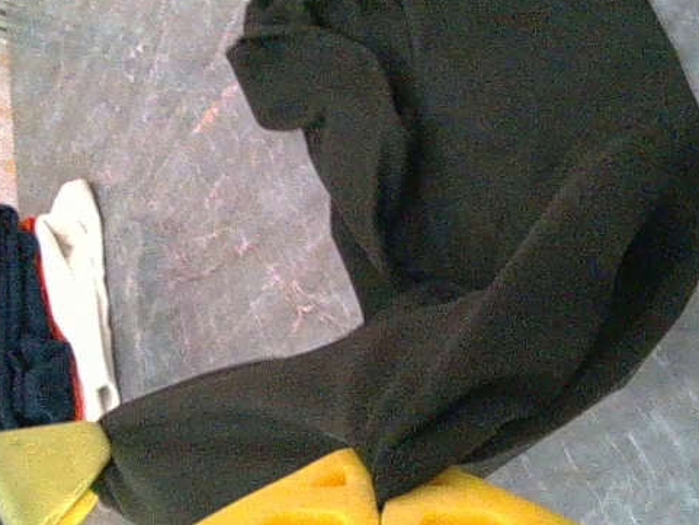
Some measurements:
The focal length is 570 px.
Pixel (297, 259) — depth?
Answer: 33.5 centimeters, roughly.
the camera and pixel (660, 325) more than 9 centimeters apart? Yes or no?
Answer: yes
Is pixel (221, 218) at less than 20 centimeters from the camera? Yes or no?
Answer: no
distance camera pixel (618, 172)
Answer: 18.5 centimeters.
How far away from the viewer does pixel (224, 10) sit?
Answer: Depth: 39.0 centimeters.
